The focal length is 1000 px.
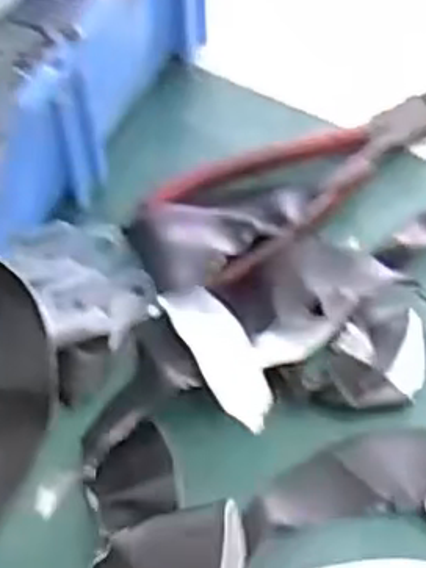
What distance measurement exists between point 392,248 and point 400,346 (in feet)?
0.140

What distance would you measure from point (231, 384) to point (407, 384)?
0.227ft

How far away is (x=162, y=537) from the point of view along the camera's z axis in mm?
307

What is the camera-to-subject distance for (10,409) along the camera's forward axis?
1.163 feet

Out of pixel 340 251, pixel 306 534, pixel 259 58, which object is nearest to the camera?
pixel 306 534

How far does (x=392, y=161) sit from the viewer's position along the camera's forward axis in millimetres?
432

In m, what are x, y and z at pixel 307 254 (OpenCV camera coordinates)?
(0.035, -0.011, 0.378)

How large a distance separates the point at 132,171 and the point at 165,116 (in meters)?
0.035

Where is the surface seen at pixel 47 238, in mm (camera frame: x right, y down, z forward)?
(-67, -18, 403)

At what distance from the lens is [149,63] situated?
0.441 meters

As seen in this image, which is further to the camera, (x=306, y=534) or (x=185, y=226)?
(x=185, y=226)

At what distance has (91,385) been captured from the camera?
37.5 centimetres

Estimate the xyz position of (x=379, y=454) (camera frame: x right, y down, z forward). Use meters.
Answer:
(0.059, 0.061, 0.357)

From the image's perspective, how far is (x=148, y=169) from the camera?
437 mm

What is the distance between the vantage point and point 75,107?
14.81 inches

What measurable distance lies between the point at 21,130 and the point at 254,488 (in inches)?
6.06

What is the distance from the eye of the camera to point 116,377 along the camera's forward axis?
380 millimetres

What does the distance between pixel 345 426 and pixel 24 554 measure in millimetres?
124

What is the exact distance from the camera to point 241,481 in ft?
1.154

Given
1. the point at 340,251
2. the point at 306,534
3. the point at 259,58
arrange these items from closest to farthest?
the point at 306,534 → the point at 340,251 → the point at 259,58

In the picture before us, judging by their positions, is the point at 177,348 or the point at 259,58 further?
the point at 259,58

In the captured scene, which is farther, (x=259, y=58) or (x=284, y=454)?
(x=259, y=58)

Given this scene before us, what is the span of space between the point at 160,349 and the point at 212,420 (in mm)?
32
